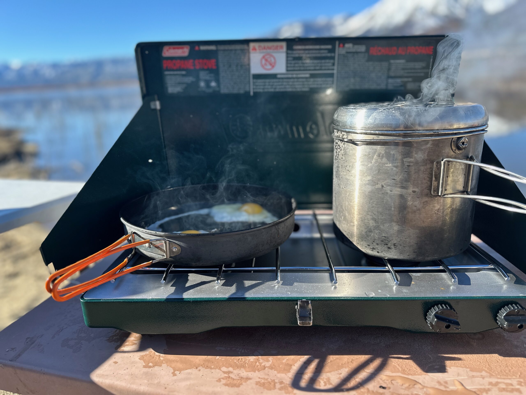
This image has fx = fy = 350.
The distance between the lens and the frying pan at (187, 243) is 14.4in.
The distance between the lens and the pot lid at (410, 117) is 13.7in.
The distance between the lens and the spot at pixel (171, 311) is 13.9in.
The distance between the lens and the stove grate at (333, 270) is 15.1in.
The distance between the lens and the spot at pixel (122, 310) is 14.0in.
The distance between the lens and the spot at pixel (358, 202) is 15.7in.
